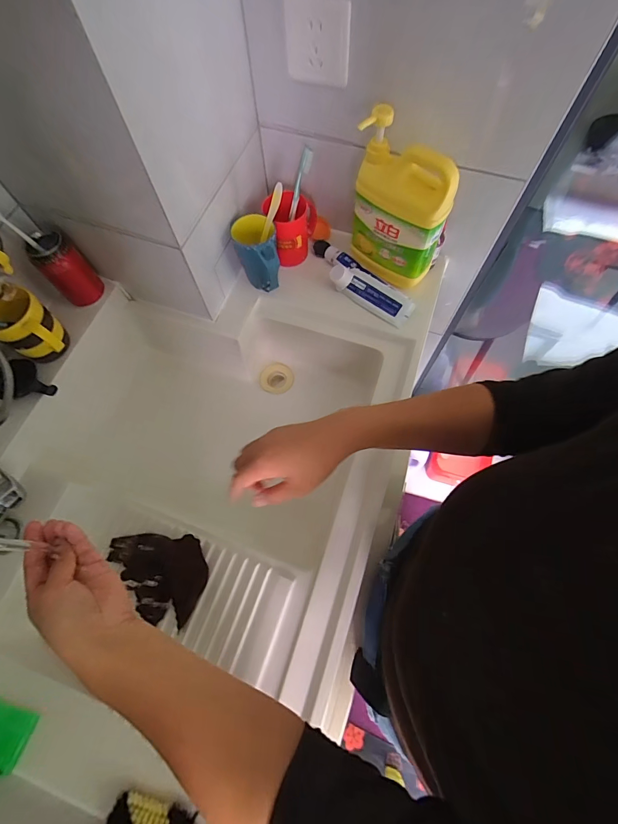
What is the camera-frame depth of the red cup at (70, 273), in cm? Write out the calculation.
Opposite edges: (34, 236), (96, 303)
Actual span across the line of sight ≈ 14.8 cm
Span in the image = sqrt((96 - 34)^2 + (303 - 236)^2) = 91 px
Focal length ≈ 370 px
Distance = focal length * actual span / span in the image = 370 * 14.8 / 91 = 60.2 cm
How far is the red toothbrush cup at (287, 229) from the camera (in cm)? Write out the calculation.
Opposite edges: (271, 194), (296, 266)
Actual span across the line of sight ≈ 14.1 cm
Span in the image = sqrt((296 - 271)^2 + (266 - 194)^2) = 76 px
Distance = focal length * actual span / span in the image = 370 * 14.1 / 76 = 68.6 cm
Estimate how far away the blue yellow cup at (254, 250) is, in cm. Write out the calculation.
Opposite edges: (250, 214), (262, 291)
Actual span across the line of sight ≈ 13.7 cm
Span in the image = sqrt((262 - 250)^2 + (291 - 214)^2) = 78 px
Distance = focal length * actual span / span in the image = 370 * 13.7 / 78 = 65.0 cm
